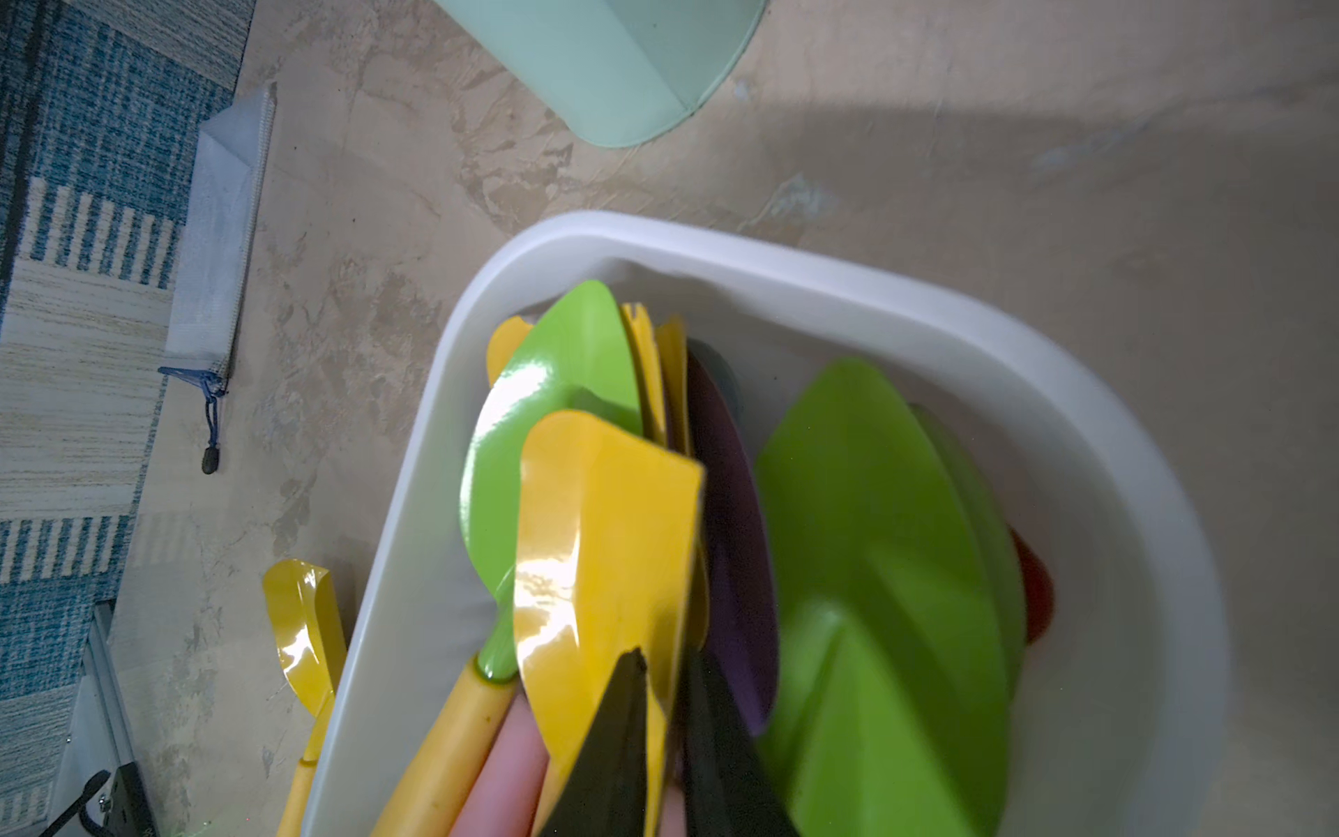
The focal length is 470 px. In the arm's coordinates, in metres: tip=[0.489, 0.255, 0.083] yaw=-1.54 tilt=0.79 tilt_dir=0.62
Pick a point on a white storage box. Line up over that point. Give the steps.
White storage box: pixel (796, 277)
Going straight down, the gripper lands at: (663, 683)
Error right in the image ≈ 0.031 m
Error up in the image ≈ 0.071 m
Image right, in the arm's axes = (cos(yaw), sin(yaw)) = (cos(-1.54), sin(-1.54)) = (0.031, -1.000)
Image up, in the arm's axes = (-sin(yaw), cos(yaw)) = (1.000, 0.031)
Move = error right × image right + error up × image up = 0.031 × (0.031, -1.000) + 0.071 × (1.000, 0.031) = (0.072, -0.029) m
New position = tip + move = (0.489, 0.255) + (0.072, -0.029) = (0.561, 0.226) m
Distance to move = √(0.072² + (-0.029)²) = 0.078 m
Lined up already (within 0.02 m)? 0.078 ≥ 0.02, so no
